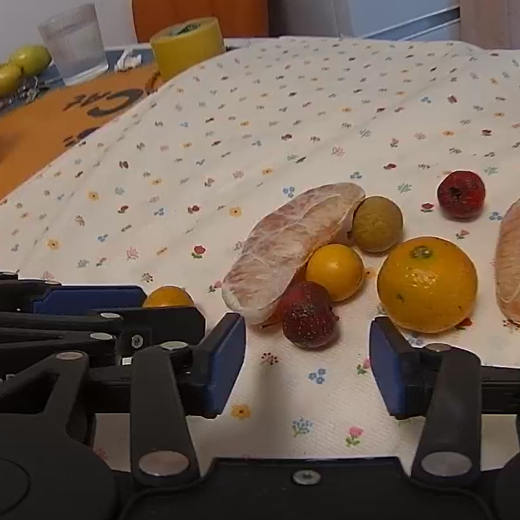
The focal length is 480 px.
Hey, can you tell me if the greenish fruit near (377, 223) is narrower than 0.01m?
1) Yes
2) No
2)
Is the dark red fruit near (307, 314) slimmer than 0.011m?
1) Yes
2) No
2)
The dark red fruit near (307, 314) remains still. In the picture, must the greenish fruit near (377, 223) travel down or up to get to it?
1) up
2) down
2)
